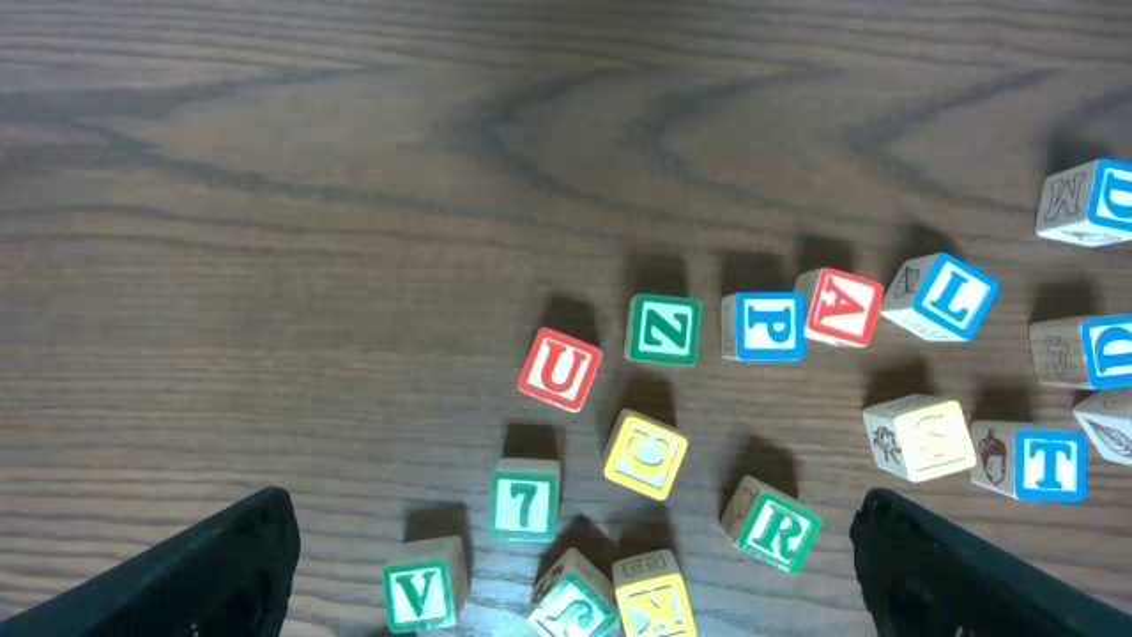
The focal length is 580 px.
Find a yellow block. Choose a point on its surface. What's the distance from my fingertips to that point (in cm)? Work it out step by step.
Where the fingertips would meet: pixel (563, 522), depth ≈ 9.5 cm
Yellow block: pixel (646, 453), depth ≈ 25.4 cm
Ahead = object depth - fingertip depth = 25.4 - 9.5 = 15.9 cm
Right of the fingertips ≈ 3.5 cm
Down from the fingertips ≈ 2.6 cm
Distance = sqrt(ahead^2 + right^2 + down^2) = sqrt(15.9^2 + 3.5^2 + 2.6^2) = 16.5 cm
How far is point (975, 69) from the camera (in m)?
0.288
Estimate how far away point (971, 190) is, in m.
0.285
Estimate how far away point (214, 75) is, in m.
0.297
